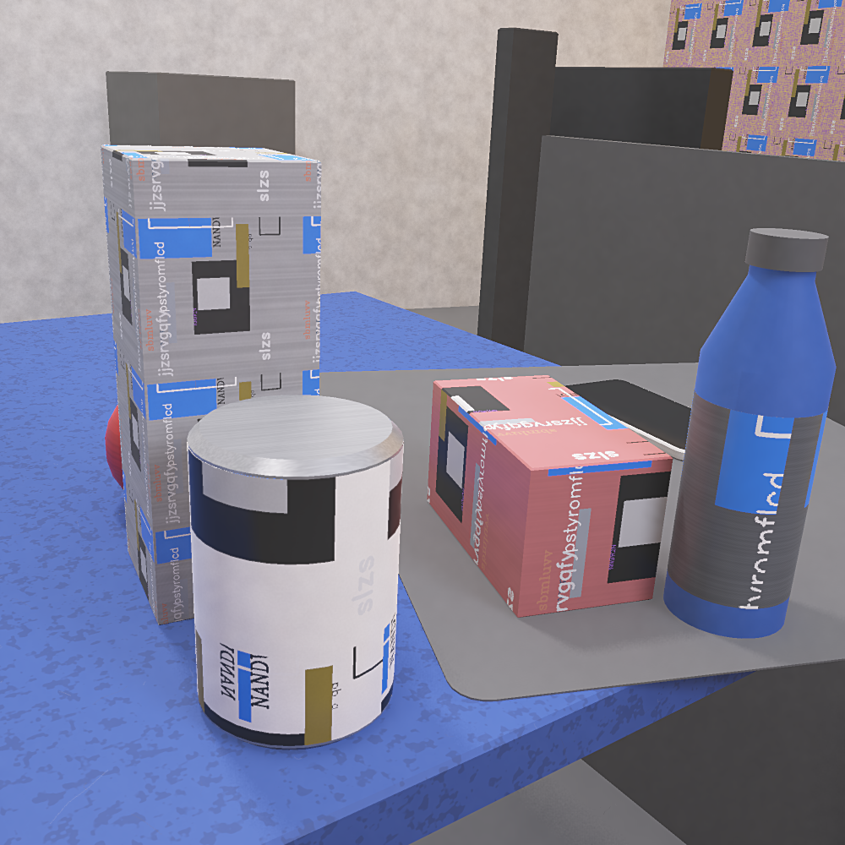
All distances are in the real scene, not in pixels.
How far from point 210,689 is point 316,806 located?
2.22 inches

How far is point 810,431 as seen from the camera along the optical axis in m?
0.376

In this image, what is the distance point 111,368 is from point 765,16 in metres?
3.605

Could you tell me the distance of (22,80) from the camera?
3205 mm

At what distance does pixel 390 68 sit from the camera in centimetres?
369.3

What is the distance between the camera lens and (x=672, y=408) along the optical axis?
684mm

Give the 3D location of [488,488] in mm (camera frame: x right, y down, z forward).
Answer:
(31, 31, 434)

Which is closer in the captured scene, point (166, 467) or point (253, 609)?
point (253, 609)

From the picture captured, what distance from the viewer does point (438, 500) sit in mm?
507

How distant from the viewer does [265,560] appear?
0.295 m

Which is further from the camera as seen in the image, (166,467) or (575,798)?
(575,798)

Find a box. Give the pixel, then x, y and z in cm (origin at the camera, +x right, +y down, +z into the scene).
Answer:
[547, 493], at (5.3, 3.0, 39.4)

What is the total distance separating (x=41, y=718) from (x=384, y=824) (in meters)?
0.130

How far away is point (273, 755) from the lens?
12.63 inches

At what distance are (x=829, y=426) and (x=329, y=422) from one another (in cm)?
49.8

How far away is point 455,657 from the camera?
1.249 ft

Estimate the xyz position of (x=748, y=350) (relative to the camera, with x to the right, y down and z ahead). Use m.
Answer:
(0.131, -0.029, 0.370)

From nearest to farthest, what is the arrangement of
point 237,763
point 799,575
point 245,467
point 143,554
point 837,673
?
point 245,467, point 237,763, point 143,554, point 799,575, point 837,673
